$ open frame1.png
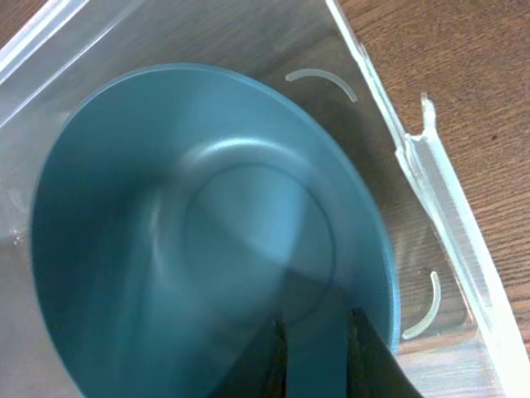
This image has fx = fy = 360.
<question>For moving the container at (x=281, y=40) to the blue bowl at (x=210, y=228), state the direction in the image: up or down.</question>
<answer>down</answer>
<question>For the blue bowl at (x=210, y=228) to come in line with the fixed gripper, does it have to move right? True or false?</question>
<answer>true</answer>
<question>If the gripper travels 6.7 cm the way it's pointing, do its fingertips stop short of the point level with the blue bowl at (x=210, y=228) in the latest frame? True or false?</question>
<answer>true</answer>
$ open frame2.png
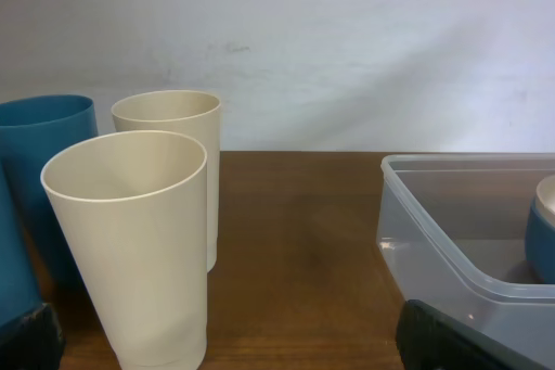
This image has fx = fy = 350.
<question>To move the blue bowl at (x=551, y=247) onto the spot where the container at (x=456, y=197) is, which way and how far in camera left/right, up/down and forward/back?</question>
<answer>left: 3.3 cm; up: 4.3 cm; forward: 7.5 cm</answer>
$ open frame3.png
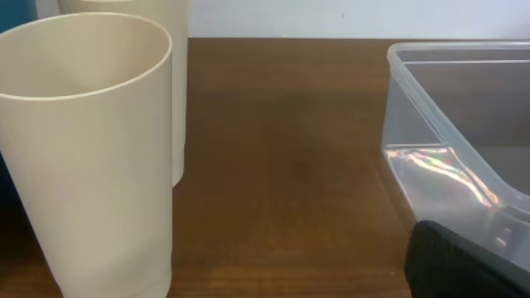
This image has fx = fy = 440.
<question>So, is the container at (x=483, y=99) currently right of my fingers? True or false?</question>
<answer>true</answer>
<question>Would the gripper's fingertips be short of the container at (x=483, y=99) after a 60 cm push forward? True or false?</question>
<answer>false</answer>
